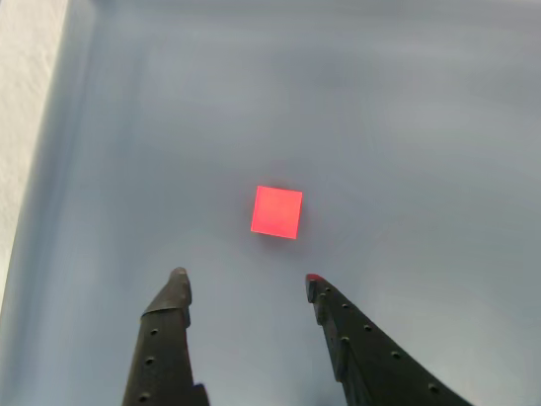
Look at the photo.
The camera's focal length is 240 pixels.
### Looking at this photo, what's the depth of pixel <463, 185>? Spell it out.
eighteen centimetres

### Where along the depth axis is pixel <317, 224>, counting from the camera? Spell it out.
nineteen centimetres

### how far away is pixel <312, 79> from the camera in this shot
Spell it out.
twenty centimetres

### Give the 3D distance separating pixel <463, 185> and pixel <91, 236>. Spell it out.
twenty-nine centimetres

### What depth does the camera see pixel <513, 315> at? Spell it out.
seventeen centimetres

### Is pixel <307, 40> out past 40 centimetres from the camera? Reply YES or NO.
NO

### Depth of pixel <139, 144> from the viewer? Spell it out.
twenty centimetres

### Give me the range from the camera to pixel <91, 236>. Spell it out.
nineteen centimetres

